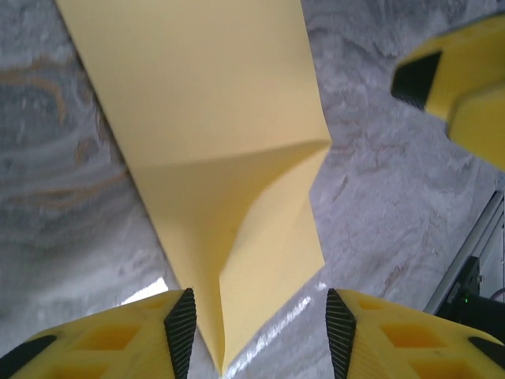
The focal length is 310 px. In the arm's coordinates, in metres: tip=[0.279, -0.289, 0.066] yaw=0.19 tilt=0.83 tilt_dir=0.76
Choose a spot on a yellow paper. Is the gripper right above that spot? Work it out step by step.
Yellow paper: at (206, 86)
Spot straight below the gripper: (176, 267)
Error right in the picture ≈ 0.014 m
Error up in the picture ≈ 0.080 m
Picture right, in the arm's axes = (cos(yaw), sin(yaw)) = (cos(0.19), sin(0.19)) = (0.982, 0.189)
Picture up, in the arm's axes = (-sin(yaw), cos(yaw)) = (-0.189, 0.982)
Move = error right · picture right + error up · picture up = 0.014 · (0.982, 0.189) + 0.080 · (-0.189, 0.982) = (-0.001, 0.081) m
Goal = tip + move = (0.279, -0.289) + (-0.001, 0.081) = (0.278, -0.208) m
Length of the move = √((-0.001)² + 0.081²) = 0.081 m
Lined up (within 0.02 m)? 0.081 ≥ 0.02, so no
